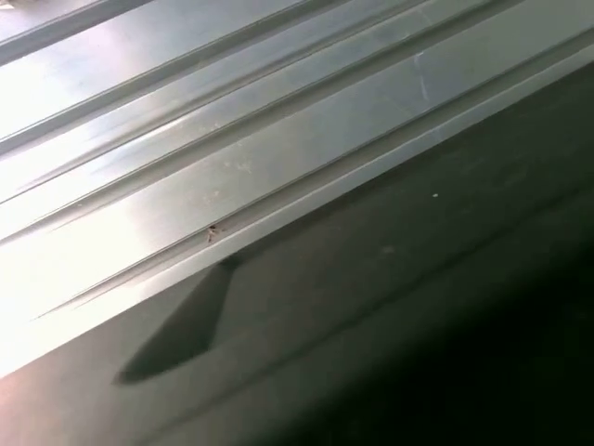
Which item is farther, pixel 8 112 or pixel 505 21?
pixel 505 21

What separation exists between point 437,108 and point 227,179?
4.75 inches

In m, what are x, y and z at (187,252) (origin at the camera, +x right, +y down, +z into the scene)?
(-0.056, 0.013, 0.186)

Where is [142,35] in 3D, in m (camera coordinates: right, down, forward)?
(-0.077, -0.095, 0.180)

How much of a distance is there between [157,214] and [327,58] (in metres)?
0.119

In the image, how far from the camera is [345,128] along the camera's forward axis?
194mm

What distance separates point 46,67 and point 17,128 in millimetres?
33

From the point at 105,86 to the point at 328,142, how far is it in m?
0.114

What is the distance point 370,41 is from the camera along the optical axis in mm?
195

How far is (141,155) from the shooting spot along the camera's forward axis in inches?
7.13

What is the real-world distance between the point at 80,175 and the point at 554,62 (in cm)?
26.4

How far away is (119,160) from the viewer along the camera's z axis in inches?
7.08

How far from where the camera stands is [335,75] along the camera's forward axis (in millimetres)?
193

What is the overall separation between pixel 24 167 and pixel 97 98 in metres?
0.048

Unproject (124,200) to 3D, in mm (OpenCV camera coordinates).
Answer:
(-85, -13, 181)

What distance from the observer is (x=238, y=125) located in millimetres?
187

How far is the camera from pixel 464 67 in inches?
7.92

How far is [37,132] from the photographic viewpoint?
17.5 centimetres

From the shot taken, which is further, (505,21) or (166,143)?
(505,21)

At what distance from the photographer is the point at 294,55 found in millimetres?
190
